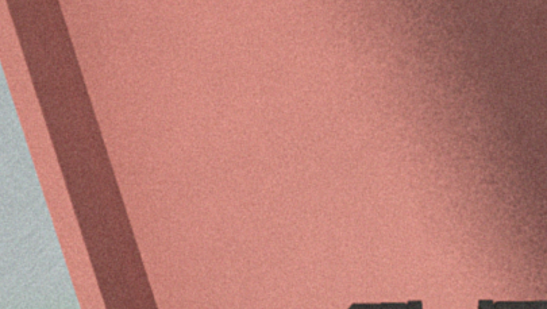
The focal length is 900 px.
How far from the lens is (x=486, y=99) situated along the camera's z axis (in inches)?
10.69

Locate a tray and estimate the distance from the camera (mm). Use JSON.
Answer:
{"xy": [397, 92], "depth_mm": 277}

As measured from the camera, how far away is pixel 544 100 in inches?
10.55

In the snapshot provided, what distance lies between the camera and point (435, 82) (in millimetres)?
274

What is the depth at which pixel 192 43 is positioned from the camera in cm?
28.8

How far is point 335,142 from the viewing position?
0.282m

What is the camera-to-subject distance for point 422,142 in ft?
0.909

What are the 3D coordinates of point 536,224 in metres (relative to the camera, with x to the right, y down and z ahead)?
(0.081, 0.022, 0.273)

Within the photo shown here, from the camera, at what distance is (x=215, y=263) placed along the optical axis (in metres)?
0.295

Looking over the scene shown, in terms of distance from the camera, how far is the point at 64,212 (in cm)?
26.4
